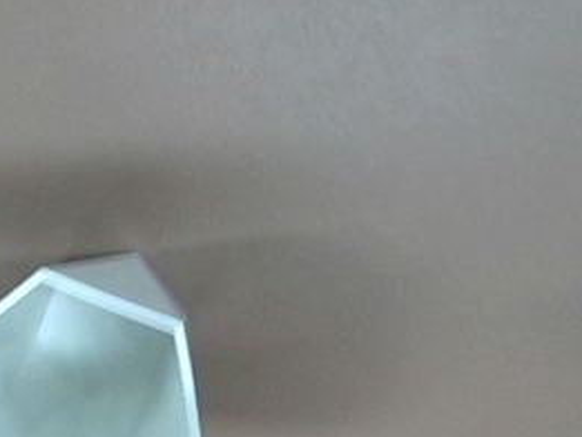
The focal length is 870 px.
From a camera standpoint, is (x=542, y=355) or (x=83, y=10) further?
(x=542, y=355)

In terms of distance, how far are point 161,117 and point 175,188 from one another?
0.029 metres

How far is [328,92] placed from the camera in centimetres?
34.6

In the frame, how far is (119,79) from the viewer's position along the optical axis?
34.0 cm

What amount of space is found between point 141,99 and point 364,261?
0.112 m

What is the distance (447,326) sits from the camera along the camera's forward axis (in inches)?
14.24

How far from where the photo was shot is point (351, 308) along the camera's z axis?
1.175 feet

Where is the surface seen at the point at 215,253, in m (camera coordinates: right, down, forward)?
(-0.031, 0.014, 0.352)

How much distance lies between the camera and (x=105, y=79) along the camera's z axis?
13.39 inches

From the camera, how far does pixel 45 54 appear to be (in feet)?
1.106

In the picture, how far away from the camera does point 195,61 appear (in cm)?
34.1

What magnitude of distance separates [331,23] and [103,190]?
113mm

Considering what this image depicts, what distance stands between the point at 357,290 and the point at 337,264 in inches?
0.55

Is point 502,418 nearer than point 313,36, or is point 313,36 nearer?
point 313,36

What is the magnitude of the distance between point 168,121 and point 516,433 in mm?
195

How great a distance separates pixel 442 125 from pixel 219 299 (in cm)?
11.4

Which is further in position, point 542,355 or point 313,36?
point 542,355

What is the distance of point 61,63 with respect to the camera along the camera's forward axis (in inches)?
13.31

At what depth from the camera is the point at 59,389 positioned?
349mm

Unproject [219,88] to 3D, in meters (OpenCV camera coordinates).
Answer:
(-0.029, -0.052, 0.343)

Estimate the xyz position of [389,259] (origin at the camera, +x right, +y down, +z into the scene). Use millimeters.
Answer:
(39, 17, 357)
